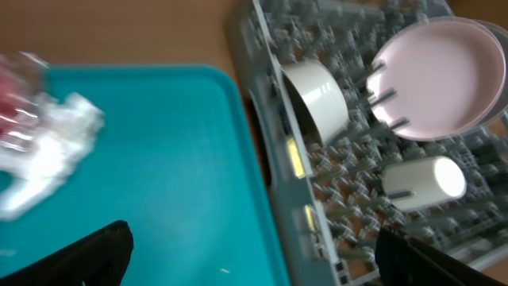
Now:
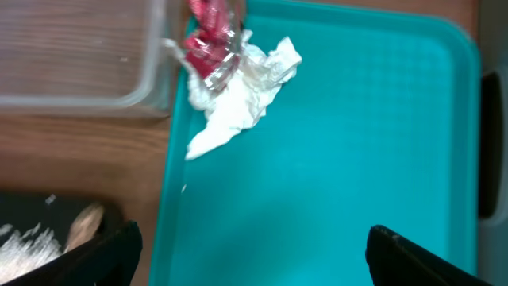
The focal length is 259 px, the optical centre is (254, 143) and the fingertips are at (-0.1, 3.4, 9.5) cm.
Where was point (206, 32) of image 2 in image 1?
out of view
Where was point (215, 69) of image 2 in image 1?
[7, 129]
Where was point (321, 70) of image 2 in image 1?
[126, 117]
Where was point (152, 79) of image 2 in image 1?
out of view
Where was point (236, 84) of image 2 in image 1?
[46, 142]
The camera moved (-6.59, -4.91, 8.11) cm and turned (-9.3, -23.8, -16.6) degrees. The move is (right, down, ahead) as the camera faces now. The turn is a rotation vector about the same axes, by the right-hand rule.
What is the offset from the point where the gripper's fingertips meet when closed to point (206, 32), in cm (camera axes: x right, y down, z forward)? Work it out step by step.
In image 1: out of view, so can't triangulate
Depth by eye ≈ 23.0 cm
Right of the camera = (x − centre x) × depth ÷ focal length = (206 − 254) × 23.0 ÷ 259 = -4.3 cm
Down from the camera = (y − centre y) × depth ÷ focal length = (32 − 143) × 23.0 ÷ 259 = -9.9 cm
From the fingertips = (right, down, depth) − fingertips = (-4.3, -9.9, 23.0) − (-0.1, 3.4, 9.5) = (-4.2, -13.3, 13.5) cm
If I closed now, would that point be between the fingertips? no
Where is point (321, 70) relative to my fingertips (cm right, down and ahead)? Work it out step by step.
In image 1: (126, 117)
Lens distortion: small
Corrected for the turn = (126, 117) rotated by (9.3, 23.8, 16.6) degrees = (257, 59)
Shift in x = 257 − 321 = -64 px
Pixels from centre = 257 − 254 = 3 px
Depth = (focal length × move right − pixels from centre × move ahead) ÷ shift = (259 × (-6.59) − 3 × 8.11) ÷ (-64) = (-1706.81 − 24.33) ÷ (-64) = -1731.14 ÷ (-64) = 27.0 cm
Right of the camera = (x − centre x) × depth ÷ focal length = (321 − 254) × 27.0 ÷ 259 = 7.0 cm
Down from the camera = (y − centre y) × depth ÷ focal length = (70 − 143) × 27.0 ÷ 259 = -7.6 cm
From the fingertips = (right, down, depth) − fingertips = (7.0, -7.6, 27.0) − (-0.1, 3.4, 9.5) = (7.1, -11.0, 17.5) cm
If I closed now, would that point be between the fingertips? no
